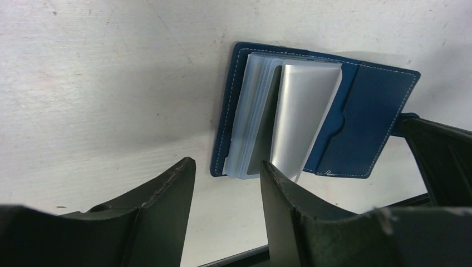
The camera sees the wallet at a depth of 16.5 cm.
The width across the wallet works out to 10.0 cm.
